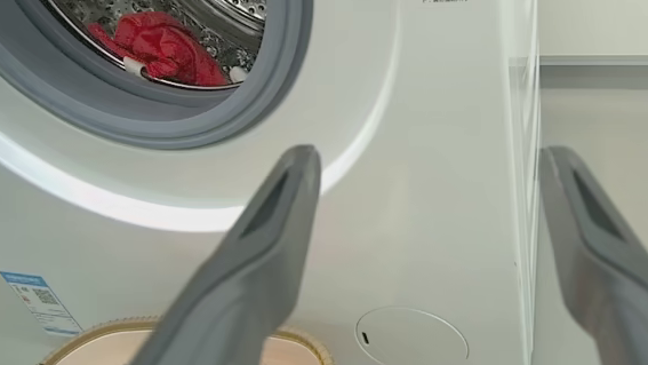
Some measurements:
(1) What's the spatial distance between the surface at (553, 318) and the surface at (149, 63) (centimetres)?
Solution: 51.1 cm
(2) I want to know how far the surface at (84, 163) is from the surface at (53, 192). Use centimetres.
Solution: roughly 4.2 cm
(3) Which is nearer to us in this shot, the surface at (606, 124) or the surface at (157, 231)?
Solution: Pretty sure it's the surface at (157, 231).
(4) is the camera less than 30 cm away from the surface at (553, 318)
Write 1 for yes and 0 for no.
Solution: 0
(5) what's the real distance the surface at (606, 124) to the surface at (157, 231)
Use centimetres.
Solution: About 73.2 cm, straight-line.
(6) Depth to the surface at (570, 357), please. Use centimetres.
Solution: About 58.3 cm from the camera.
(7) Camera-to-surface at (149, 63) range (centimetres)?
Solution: Somewhere near 56.2 cm.
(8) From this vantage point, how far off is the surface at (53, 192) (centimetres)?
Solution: Its depth is about 56.2 cm.
